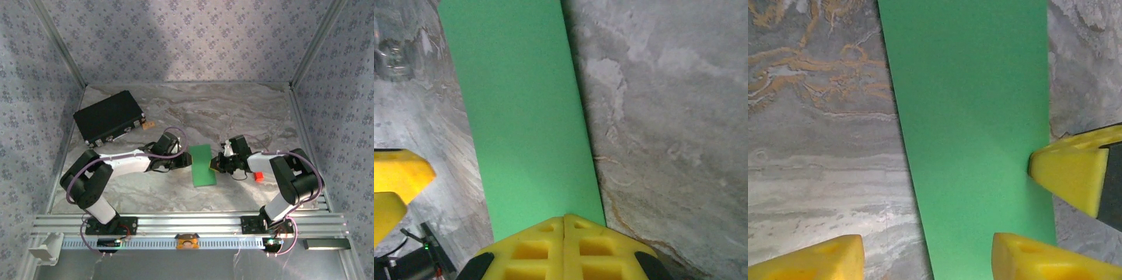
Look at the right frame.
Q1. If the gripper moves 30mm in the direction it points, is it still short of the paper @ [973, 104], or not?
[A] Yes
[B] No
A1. [A] Yes

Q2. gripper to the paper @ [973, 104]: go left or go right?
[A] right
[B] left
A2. [A] right

